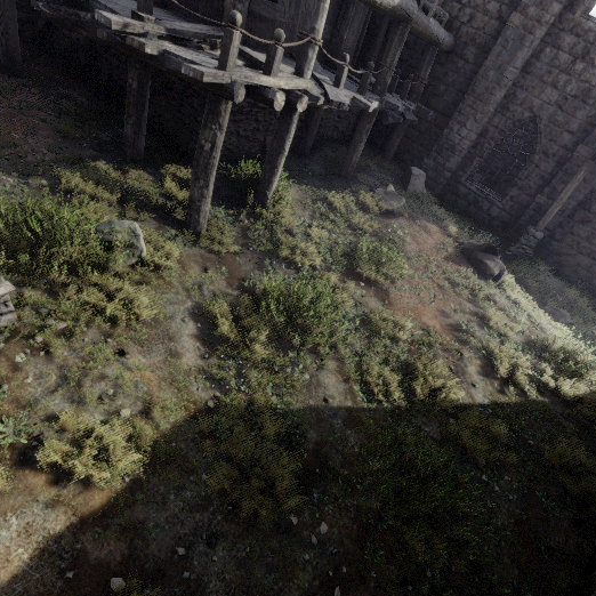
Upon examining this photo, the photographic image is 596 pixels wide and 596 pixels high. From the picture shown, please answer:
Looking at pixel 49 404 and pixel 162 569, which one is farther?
pixel 49 404

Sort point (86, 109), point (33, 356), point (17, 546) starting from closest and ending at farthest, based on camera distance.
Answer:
1. point (17, 546)
2. point (33, 356)
3. point (86, 109)

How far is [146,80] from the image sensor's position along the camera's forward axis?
7420 mm

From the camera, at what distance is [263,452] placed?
14.9 ft

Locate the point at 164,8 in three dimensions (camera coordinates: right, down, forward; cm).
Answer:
(-316, -679, 892)

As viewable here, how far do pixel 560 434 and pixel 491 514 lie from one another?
8.55 feet

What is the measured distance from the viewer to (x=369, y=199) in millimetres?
11649

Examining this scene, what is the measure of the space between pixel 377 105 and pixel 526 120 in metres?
8.27

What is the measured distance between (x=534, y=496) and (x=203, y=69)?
835cm

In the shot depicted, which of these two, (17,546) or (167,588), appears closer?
(17,546)

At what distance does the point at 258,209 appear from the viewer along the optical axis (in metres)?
9.05

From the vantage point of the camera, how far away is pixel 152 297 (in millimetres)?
5691

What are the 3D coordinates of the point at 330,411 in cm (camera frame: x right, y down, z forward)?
(50, 177, 559)

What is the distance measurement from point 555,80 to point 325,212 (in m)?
11.0

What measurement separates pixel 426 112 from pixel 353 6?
199 inches

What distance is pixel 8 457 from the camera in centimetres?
314

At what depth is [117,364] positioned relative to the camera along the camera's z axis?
4.49 metres

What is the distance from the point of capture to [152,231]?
22.0ft

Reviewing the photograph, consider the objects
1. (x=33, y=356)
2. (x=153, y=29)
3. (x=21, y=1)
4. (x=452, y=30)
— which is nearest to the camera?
(x=33, y=356)

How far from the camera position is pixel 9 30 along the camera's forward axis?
8.91m

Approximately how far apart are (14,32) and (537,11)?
16.3 m

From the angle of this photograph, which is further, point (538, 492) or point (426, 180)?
point (426, 180)

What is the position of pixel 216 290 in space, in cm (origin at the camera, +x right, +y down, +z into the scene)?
(-148, -12, 654)
